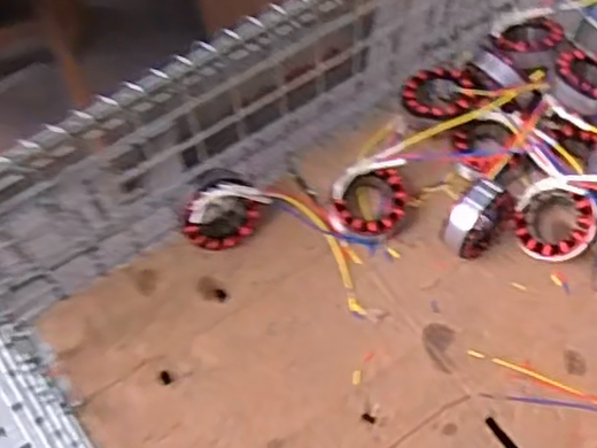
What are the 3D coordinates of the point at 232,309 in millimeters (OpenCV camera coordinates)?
(-72, 93, 811)

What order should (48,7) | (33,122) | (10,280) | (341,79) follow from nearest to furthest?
(10,280) → (341,79) → (48,7) → (33,122)

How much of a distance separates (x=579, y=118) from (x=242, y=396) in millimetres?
479

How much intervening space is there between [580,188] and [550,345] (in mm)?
165

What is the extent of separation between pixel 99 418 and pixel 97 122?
0.305 meters

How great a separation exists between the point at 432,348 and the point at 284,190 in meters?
0.243

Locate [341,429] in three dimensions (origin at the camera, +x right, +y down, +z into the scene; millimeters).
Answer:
(43, 206, 749)

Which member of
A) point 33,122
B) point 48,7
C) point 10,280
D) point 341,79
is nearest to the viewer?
point 10,280

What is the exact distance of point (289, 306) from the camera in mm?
814

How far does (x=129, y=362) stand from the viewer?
0.790 m

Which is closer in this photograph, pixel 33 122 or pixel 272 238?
pixel 272 238

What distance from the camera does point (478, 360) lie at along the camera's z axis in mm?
766

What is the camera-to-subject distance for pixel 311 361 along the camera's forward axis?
0.780 m

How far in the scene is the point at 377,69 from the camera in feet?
2.775

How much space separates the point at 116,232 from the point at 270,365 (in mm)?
221

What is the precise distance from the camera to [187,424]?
747mm

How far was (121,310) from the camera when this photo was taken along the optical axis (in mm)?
785

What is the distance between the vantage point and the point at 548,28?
0.894m

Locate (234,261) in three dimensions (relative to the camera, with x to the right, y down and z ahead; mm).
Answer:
(-71, 41, 824)

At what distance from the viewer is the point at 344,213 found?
0.821 m

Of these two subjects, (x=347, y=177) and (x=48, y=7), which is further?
(x=48, y=7)

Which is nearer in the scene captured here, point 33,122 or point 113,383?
point 113,383

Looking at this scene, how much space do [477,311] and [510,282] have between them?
53 millimetres
